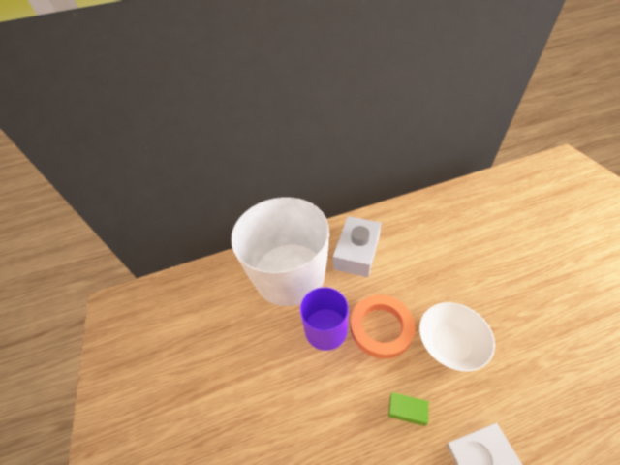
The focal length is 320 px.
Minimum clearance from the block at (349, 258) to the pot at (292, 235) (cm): 1.5 cm
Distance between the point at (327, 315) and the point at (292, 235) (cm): 19.7 cm
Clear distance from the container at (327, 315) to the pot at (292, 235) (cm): 2.1 cm
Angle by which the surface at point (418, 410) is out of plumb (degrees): 90 degrees
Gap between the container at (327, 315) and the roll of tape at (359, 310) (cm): 0.6 cm
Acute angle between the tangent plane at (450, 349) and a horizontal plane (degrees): 0 degrees
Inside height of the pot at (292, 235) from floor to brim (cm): 13.7 cm
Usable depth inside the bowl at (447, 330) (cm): 3.3 cm
